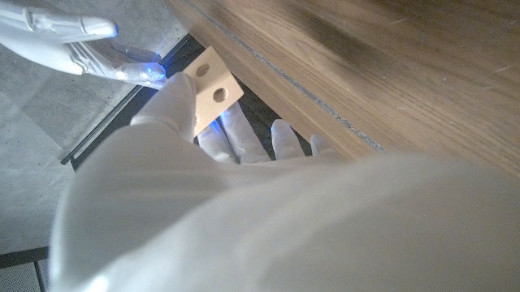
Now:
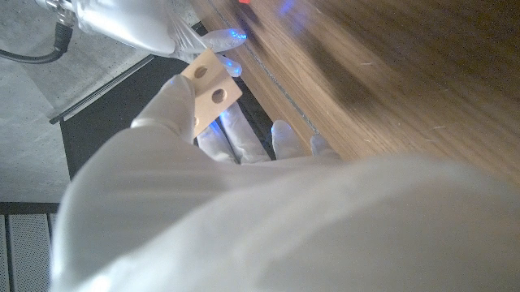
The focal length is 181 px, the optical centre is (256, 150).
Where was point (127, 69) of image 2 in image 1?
[126, 95]
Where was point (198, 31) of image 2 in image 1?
[188, 44]
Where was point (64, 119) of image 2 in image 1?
[74, 157]
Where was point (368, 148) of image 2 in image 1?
[402, 116]
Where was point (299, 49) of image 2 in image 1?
[308, 29]
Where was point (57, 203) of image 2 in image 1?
hidden
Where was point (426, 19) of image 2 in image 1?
out of view
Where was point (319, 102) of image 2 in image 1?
[336, 81]
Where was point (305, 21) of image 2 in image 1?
out of view
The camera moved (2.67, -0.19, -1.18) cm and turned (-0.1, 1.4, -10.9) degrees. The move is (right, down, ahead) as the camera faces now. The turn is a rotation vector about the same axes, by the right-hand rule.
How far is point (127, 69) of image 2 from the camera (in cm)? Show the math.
Match in image 1: (126, 95)
Lens distortion: small, but non-square pixels can throw off triangulation
Depth ≈ 89.3 cm
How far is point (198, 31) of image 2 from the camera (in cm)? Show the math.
Match in image 1: (188, 44)
Lens distortion: small, but non-square pixels can throw off triangulation
Depth ≈ 86.3 cm
